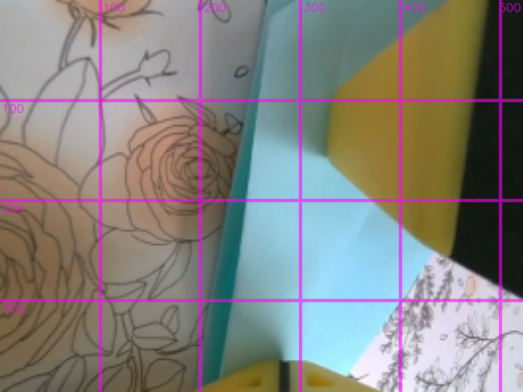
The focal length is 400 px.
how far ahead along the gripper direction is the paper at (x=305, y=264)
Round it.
The forward offset of the paper at (x=305, y=264) from the gripper's fingertips along the tool axis is 2 centimeters.

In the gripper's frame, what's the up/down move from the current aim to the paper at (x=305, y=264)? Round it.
According to the wrist camera, the paper at (x=305, y=264) sits relative to the claw's center line at 2 centimeters up.

